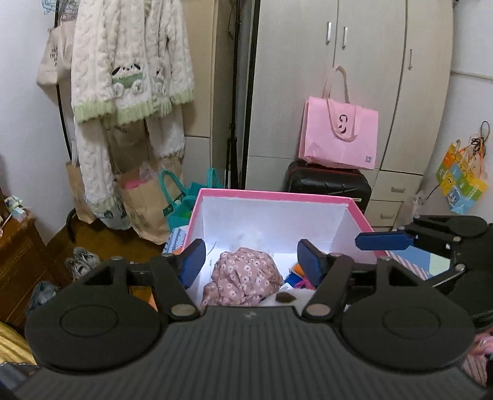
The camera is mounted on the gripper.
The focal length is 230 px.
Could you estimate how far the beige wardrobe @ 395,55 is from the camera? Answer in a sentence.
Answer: Measured from the camera, the beige wardrobe @ 395,55 is 73.1 cm away.
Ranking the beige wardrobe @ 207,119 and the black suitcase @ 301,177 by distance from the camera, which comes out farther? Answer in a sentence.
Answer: For the beige wardrobe @ 207,119 versus the black suitcase @ 301,177, the deeper object is the beige wardrobe.
